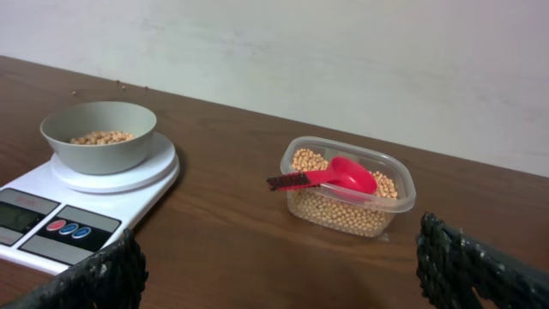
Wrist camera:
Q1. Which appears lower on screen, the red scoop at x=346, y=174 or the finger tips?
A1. the finger tips

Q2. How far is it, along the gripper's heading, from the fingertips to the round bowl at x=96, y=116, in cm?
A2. 28.0 centimetres

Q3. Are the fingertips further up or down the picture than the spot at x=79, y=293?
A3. up

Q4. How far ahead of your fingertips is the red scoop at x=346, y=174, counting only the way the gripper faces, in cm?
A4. 21.4 centimetres

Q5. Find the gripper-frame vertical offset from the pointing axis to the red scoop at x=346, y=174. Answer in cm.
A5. down: 8.7 centimetres

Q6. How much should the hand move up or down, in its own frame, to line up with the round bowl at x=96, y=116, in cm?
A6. down: 3.7 centimetres

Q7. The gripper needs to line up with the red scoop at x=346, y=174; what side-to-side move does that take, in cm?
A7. right: 8.5 centimetres

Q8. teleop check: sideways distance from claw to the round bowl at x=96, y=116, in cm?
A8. left: 23.5 centimetres

